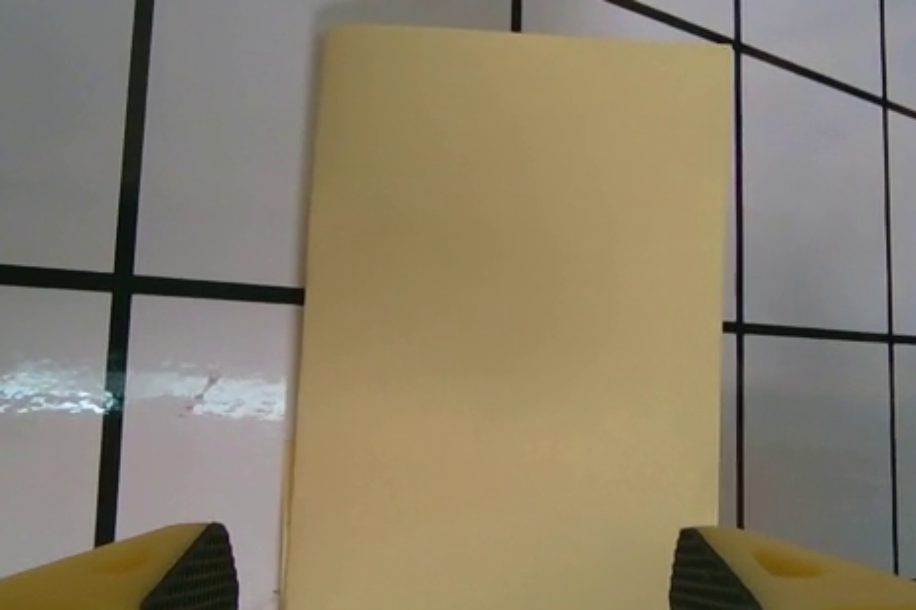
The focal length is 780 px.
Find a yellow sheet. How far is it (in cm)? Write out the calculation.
Location: (506, 460)
Endpoints: (301, 384), (717, 406)
Size in pixels = sqrt((717 - 301)**2 + (406 - 384)**2) = 417 px
True size ~ 10.1 cm
Distance from the camera = focal length * true size / size in pixels = 780 * 10.1 / 417 = 18.9 cm
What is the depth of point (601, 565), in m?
0.18
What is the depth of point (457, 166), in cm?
18.9
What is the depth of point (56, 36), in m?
0.15
